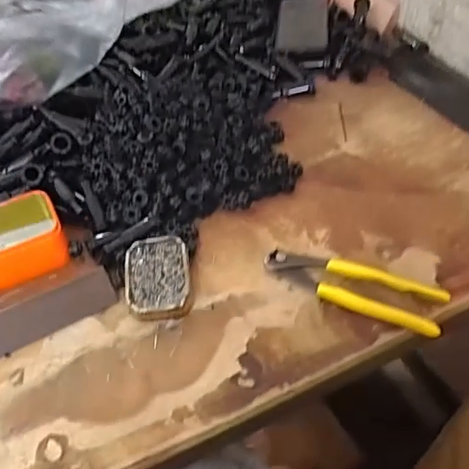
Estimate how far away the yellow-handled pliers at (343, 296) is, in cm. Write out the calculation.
Edges: (265, 267), (439, 326)
Physical size across the line of sight ≈ 17.2 cm
Apparent size = sqrt((439 - 265)^2 + (326 - 267)^2) = 184 px
Focal length ≈ 500 px
Depth = focal length * physical size / apparent size = 500 * 17.2 / 184 = 46.7 cm
